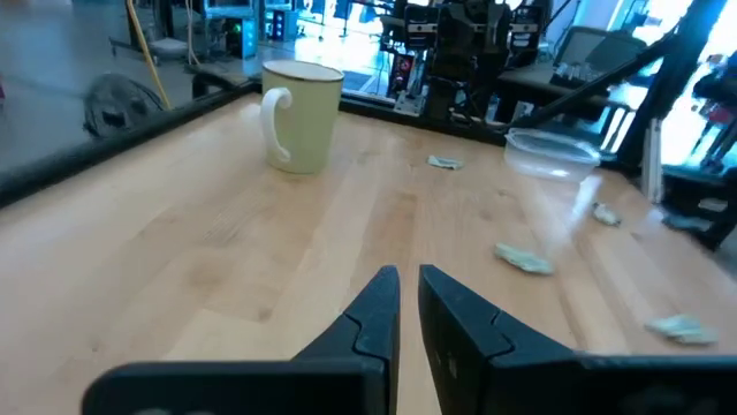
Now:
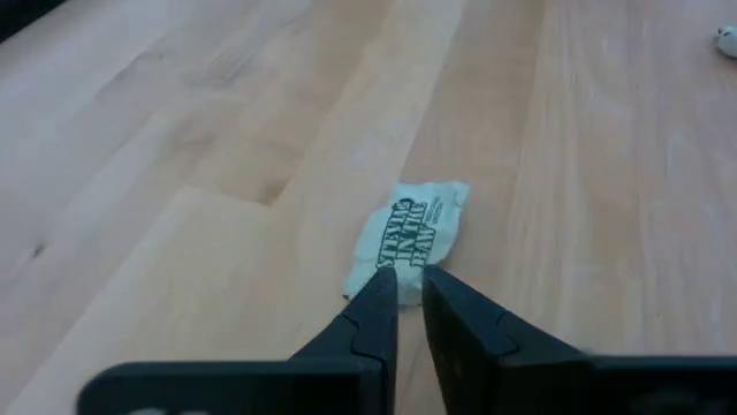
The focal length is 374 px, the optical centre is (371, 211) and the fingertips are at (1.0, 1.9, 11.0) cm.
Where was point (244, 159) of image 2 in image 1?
[243, 294]
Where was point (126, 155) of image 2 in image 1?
[155, 286]
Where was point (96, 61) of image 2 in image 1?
[119, 220]
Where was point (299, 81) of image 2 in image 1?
[274, 248]
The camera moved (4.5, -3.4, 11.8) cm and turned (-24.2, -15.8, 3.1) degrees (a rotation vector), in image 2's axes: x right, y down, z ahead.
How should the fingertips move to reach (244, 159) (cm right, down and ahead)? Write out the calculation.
Same point in image 1: (243, 294)
Lens distortion: small
With the camera's turn undone = (243, 294) rotated by (24.2, 15.8, -3.1) degrees = (353, 136)
Shift in x = 353 - 244 = 109 px
Pixels from centre = 353 - 371 = -18 px
Depth = (focal length · move right - pixels from centre · move ahead) / shift = (374 · 4.5 - (-18) · 11.8) / 109 = (1683 - (-212.4)) / 109 = 1895.4 / 109 = 17.4 cm
Right of the camera = (x - centre x) · depth / focal length = (244 - 371) · 17.4 / 374 = -5.9 cm
Down from the camera = (y - centre y) · depth / focal length = (159 - 211) · 17.4 / 374 = -2.4 cm
Offset = (right, down, depth) - fingertips = (-5.9, -2.4, 17.4) - (1.0, 1.9, 11.0) = (-6.9, -4.3, 6.4) cm
Between the fingers? no
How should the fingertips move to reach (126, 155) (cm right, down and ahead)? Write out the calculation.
Same point in image 1: (155, 286)
Lens distortion: small
With the camera's turn undone = (155, 286) rotated by (24.2, 15.8, -3.1) degrees = (277, 133)
Shift in x = 277 - 126 = 151 px
Pixels from centre = 277 - 371 = -94 px
Depth = (focal length · move right - pixels from centre · move ahead) / shift = (374 · 4.5 - (-94) · 11.8) / 151 = (1683 - (-1109.2)) / 151 = 2792.2 / 151 = 18.5 cm
Right of the camera ≈ -12.3 cm
Down from the camera ≈ -2.8 cm
Offset = (right, down, depth) - fingertips = (-12.3, -2.8, 18.5) - (1.0, 1.9, 11.0) = (-13.3, -4.7, 7.5) cm
Between the fingers? no
